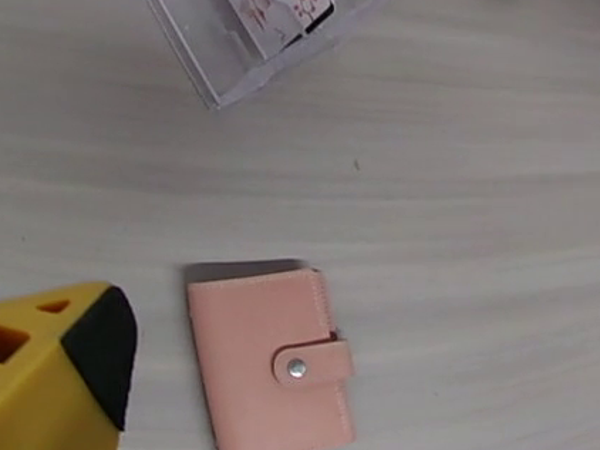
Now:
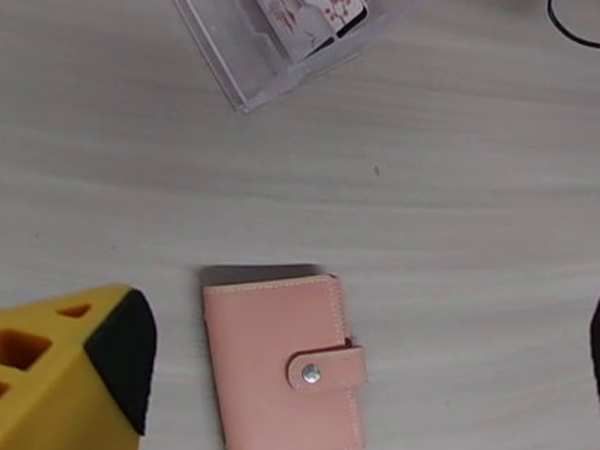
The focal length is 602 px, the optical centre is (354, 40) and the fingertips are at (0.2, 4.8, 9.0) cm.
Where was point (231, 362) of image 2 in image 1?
[217, 358]
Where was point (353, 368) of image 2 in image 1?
[339, 361]
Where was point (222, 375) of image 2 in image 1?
[209, 371]
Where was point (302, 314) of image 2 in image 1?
[285, 308]
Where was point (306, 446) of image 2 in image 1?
[295, 440]
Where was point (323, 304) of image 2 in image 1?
[306, 298]
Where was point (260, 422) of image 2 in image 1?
[249, 417]
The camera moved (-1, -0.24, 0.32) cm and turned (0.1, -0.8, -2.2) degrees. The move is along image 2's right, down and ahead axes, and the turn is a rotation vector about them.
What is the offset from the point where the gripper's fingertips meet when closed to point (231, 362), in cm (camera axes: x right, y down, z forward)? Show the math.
Same point in image 1: (217, 358)
Lens distortion: too large to triangulate
Estimated depth ≈ 25.7 cm
Right of the camera ≈ -6.1 cm
Down from the camera ≈ 15.8 cm
Offset = (right, down, depth) − fingertips = (-6.1, 15.8, 25.7) − (0.2, 4.8, 9.0) = (-6.3, 11.0, 16.7) cm
Would the fingertips close on that exact spot? no
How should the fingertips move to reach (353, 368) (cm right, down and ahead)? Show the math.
Same point in image 1: (339, 361)
Lens distortion: too large to triangulate
Estimated depth ≈ 28.1 cm
Right of the camera ≈ -0.1 cm
Down from the camera ≈ 17.3 cm
Offset = (right, down, depth) − fingertips = (-0.1, 17.3, 28.1) − (0.2, 4.8, 9.0) = (-0.3, 12.5, 19.1) cm
Would the fingertips close on that exact spot? no
